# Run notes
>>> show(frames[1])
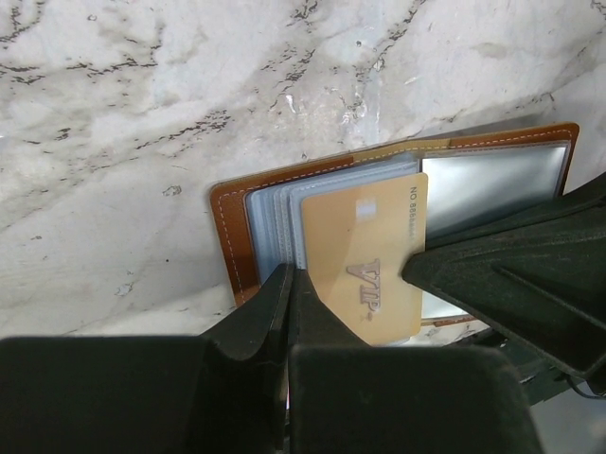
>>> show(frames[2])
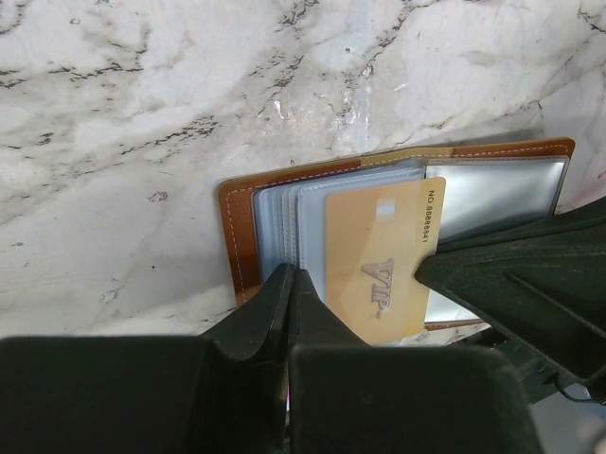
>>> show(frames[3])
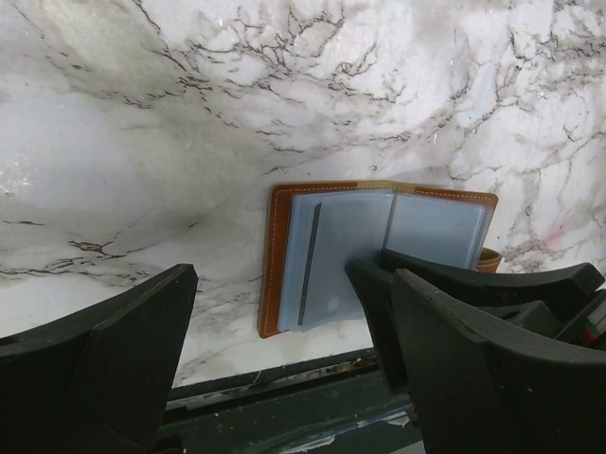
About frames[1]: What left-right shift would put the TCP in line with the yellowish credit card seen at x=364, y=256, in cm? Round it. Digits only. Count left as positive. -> -3
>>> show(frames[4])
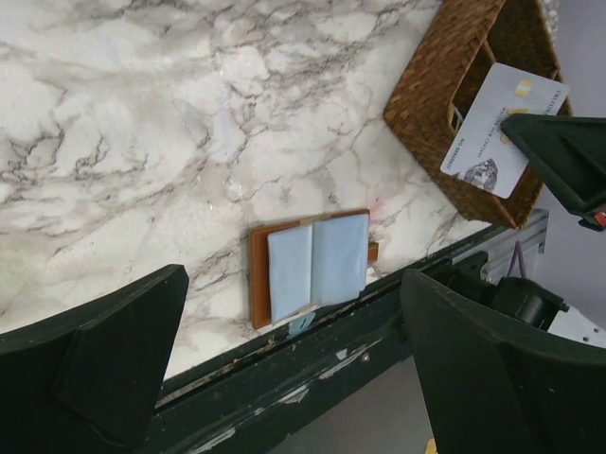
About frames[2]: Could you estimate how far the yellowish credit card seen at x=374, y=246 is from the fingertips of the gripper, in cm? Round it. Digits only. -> 4
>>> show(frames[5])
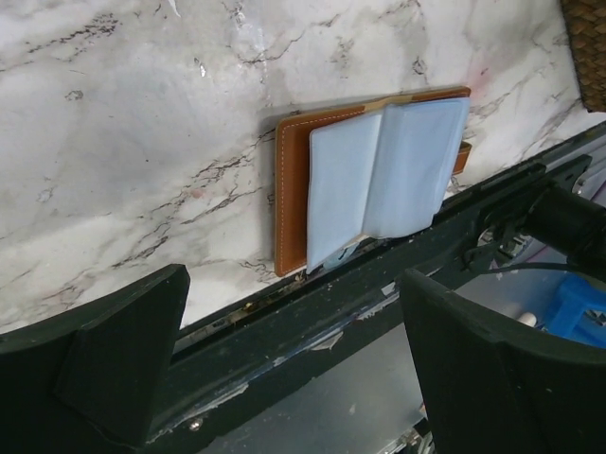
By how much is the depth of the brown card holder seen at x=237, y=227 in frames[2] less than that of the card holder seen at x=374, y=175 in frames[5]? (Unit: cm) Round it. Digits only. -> 10
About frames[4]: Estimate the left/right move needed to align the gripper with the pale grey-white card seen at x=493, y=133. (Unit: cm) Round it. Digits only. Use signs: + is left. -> -14
